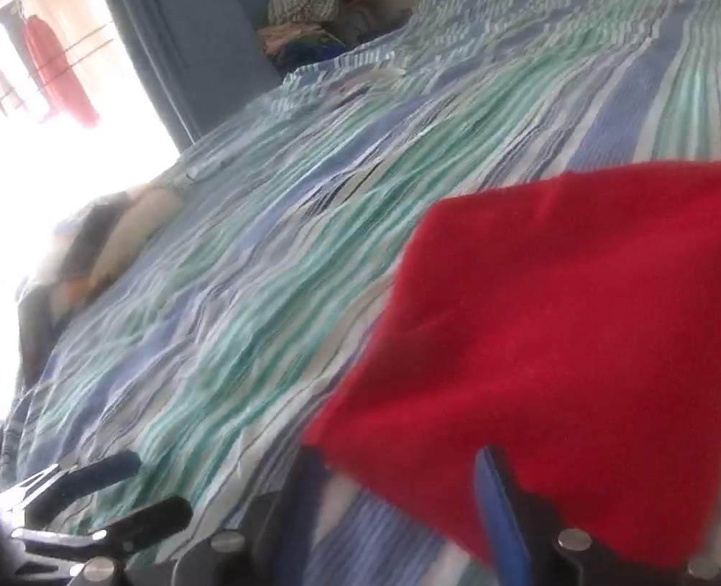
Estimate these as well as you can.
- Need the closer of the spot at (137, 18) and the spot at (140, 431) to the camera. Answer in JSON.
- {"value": "spot at (140, 431)"}
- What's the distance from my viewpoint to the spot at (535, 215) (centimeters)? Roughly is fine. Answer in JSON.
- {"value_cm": 24}
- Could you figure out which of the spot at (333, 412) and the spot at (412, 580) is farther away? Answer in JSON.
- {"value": "spot at (333, 412)"}
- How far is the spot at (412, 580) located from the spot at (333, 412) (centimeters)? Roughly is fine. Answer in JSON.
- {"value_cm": 9}
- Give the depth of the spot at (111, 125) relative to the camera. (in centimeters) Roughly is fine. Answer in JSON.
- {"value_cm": 231}
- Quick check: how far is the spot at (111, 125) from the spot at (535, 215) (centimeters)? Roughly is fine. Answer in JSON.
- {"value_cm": 284}
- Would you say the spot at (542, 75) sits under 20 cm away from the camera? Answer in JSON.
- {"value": false}
